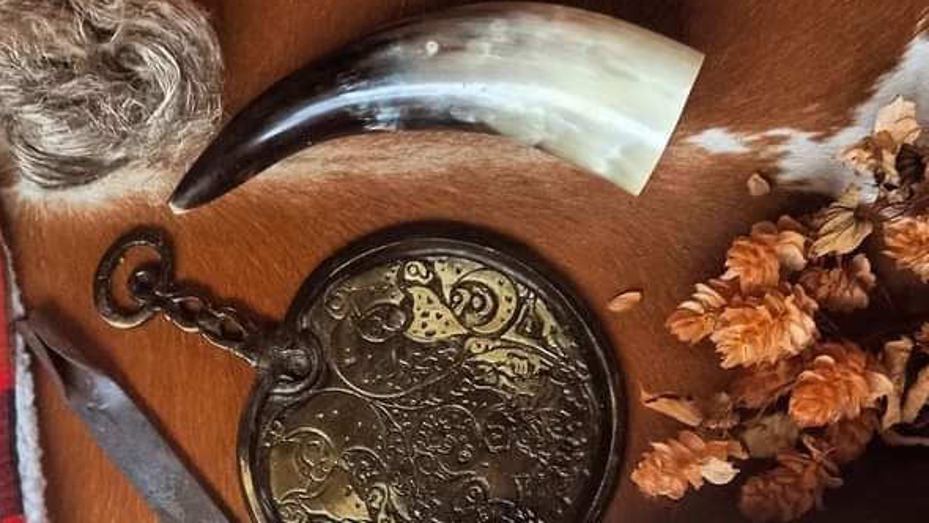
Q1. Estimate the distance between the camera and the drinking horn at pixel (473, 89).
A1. roughly 76.7 centimeters

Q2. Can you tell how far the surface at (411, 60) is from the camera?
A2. roughly 76.5 centimeters

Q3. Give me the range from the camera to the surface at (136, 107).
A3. roughly 75.8 centimeters

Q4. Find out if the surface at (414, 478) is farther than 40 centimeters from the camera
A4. yes

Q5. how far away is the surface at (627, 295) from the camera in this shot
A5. roughly 80.8 centimeters

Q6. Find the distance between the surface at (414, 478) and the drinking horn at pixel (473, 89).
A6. roughly 15.6 centimeters

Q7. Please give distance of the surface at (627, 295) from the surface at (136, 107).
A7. roughly 21.0 centimeters

